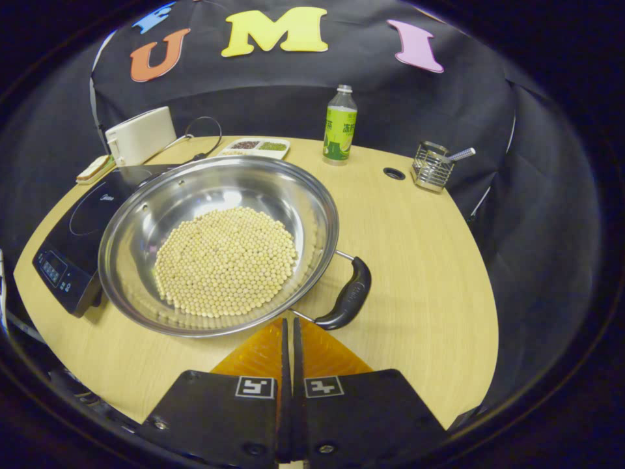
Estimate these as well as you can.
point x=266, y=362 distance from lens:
8.5 cm
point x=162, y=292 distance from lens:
18.2 cm
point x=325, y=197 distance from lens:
22.6 cm
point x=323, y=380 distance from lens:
6.5 cm
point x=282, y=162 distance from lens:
26.8 cm
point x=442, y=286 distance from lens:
24.2 cm
